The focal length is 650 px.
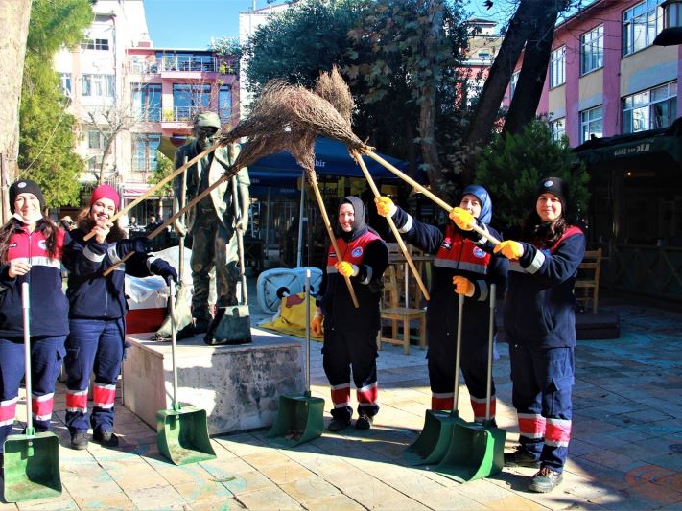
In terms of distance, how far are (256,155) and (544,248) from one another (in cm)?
204

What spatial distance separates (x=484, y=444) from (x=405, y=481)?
1.78 ft

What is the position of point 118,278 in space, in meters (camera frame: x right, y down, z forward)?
(-1.60, 0.17, 4.69)

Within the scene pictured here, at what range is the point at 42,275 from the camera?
4209 millimetres

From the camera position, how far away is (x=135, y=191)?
34492mm

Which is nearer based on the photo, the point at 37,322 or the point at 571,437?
the point at 37,322

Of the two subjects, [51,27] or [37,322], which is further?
[51,27]

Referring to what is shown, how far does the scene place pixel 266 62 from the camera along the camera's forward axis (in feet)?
48.5

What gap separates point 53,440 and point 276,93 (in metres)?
2.61

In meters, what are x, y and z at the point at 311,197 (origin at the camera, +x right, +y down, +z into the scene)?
(-0.60, -1.17, 13.13)

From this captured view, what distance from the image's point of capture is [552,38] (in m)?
10.8

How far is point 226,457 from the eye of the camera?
4446 mm

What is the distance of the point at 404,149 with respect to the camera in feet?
47.2

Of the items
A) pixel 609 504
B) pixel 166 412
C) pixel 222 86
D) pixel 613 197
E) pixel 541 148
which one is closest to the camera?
pixel 609 504

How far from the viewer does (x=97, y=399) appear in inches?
186

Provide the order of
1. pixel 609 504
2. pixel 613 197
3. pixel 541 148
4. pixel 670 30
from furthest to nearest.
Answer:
pixel 613 197 → pixel 670 30 → pixel 541 148 → pixel 609 504

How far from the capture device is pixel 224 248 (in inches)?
221

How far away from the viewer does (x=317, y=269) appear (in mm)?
10761

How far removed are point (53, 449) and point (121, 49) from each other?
37.3m

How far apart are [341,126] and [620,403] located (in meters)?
3.60

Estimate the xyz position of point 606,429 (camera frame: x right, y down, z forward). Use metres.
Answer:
(2.06, 1.35, 5.11)

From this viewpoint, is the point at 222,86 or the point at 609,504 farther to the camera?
the point at 222,86

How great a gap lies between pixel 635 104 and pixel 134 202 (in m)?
17.4
